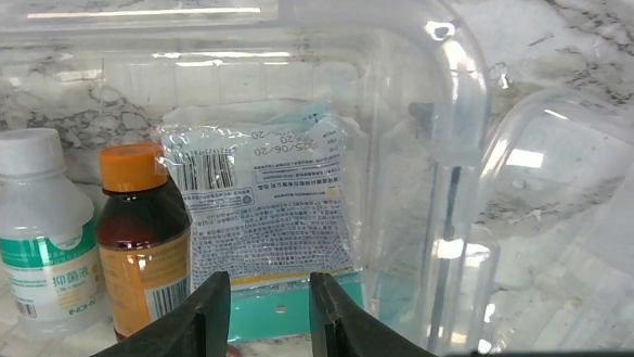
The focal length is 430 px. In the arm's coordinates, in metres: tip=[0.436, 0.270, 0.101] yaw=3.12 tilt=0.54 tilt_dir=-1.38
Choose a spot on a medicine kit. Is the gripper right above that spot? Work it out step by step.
Medicine kit: pixel (409, 128)
Spot straight below the gripper: (281, 243)
Error right in the picture ≈ 0.055 m
Error up in the picture ≈ 0.043 m
Picture right, in the arm's axes = (cos(yaw), sin(yaw)) = (cos(3.12), sin(3.12)) = (-1.000, 0.022)
Picture up, in the arm's axes = (-sin(yaw), cos(yaw)) = (-0.022, -1.000)
Move = error right × picture right + error up × picture up = 0.055 × (-1.000, 0.022) + 0.043 × (-0.022, -1.000) = (-0.056, -0.042) m
Goal = tip + move = (0.436, 0.270) + (-0.056, -0.042) = (0.380, 0.228) m
Distance to move = √((-0.056)² + (-0.042)²) = 0.070 m
Lined up (within 0.02 m)? 0.070 ≥ 0.02, so no
